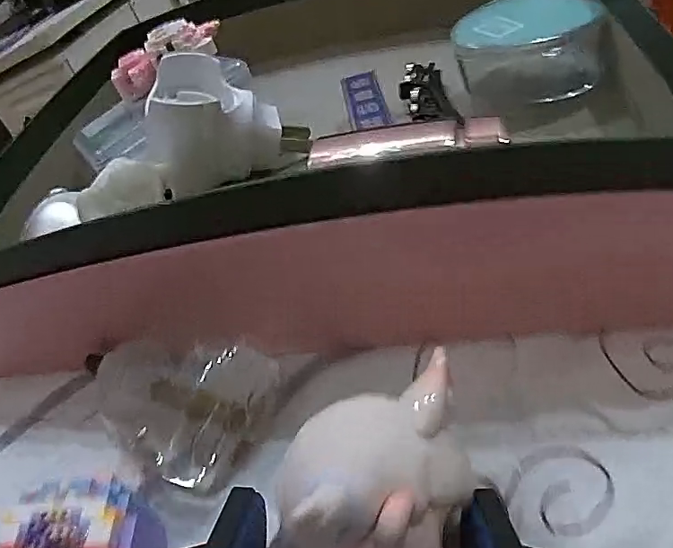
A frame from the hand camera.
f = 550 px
Query: Tell me the distance between the camera and pixel x=475, y=525. Use mm.
Result: 92 mm.
Query: Is it the case that pixel x=22, y=468 is closer to the camera than pixel x=274, y=54? (yes/no)
Result: Yes.
Query: For my depth test, please say which of pixel x=502, y=540 and pixel x=215, y=268 is the farther object.
Result: Pixel x=215, y=268.
Query: Give the depth of pixel x=374, y=144 relative to the camera. Use mm.
Result: 138 mm.
Query: What depth would a depth sensor at the camera report for pixel x=365, y=181 (mm)?
Result: 116 mm.
